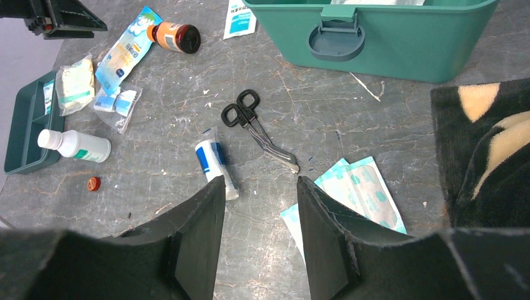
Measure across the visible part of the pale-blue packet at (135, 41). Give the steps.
True span ≈ 17.3 cm
Edge pixels: (101, 84), (157, 15)
Span in the image = √((157 - 101)² + (84 - 15)²) = 89 px
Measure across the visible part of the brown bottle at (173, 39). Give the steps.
True span ≈ 3.9 cm
Edge pixels: (172, 49), (175, 24)
Span in the image = √((175 - 172)² + (49 - 24)²) = 25 px
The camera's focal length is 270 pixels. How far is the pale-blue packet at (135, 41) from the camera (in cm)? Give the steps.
Distance from the camera = focal length × true span / span in the image = 270 × 17.3 / 89 = 52.5 cm
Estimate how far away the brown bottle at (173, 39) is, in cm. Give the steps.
Distance from the camera = focal length × true span / span in the image = 270 × 3.9 / 25 = 42.1 cm
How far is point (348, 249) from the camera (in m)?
0.061
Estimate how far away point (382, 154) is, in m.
0.296
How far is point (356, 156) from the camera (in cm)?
30.7
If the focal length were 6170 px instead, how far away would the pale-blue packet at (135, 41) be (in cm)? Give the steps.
Distance from the camera = focal length × true span / span in the image = 6170 × 17.3 / 89 = 1199.3 cm
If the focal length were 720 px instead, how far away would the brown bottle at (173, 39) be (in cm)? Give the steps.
Distance from the camera = focal length × true span / span in the image = 720 × 3.9 / 25 = 112.3 cm
